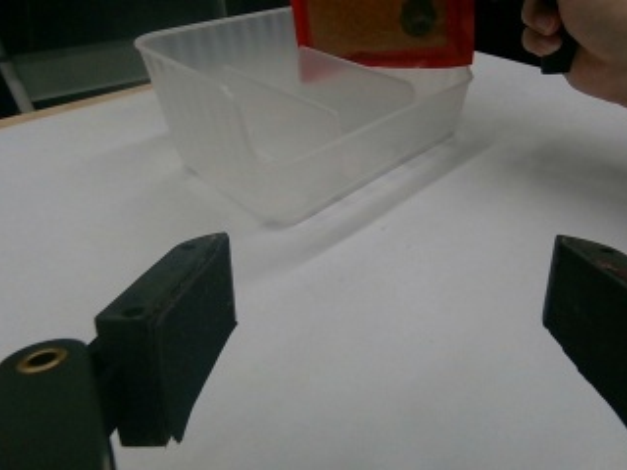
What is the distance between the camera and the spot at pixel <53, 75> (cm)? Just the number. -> 150.6
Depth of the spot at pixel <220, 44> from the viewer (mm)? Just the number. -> 325
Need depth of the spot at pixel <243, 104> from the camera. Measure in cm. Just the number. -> 33.0
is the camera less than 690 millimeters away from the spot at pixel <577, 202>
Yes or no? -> yes
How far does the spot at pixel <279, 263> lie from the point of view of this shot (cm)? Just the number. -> 25.1
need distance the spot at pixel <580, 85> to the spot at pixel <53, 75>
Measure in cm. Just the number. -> 168.3
